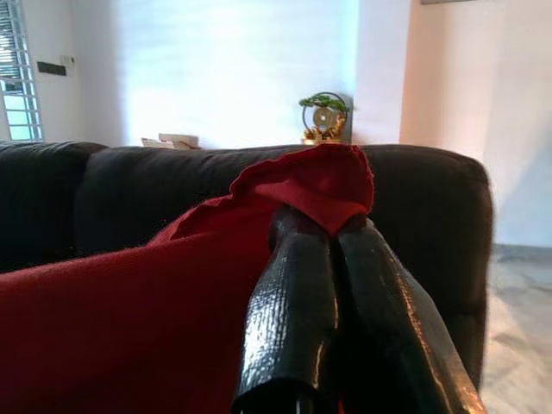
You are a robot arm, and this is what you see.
At what distance from the camera does the spot at pixel (367, 184) appear? (in metres) Digits only.
=> 0.091
Straight-line distance, the spot at pixel (358, 276) to the spot at pixel (324, 277)? (in metres) Digits only.
=> 0.006
camera to the spot at pixel (358, 276) distance pls
(in metres) Digits only.
=> 0.061
Find the depth of the spot at pixel (65, 302). (in metres) Digits only.
=> 0.081
Check which of the spot at pixel (490, 201) and the spot at pixel (324, 277) is farther from the camera.
=> spot at pixel (490, 201)
which is deeper the spot at pixel (388, 275) or the spot at pixel (161, 272)
=> spot at pixel (161, 272)
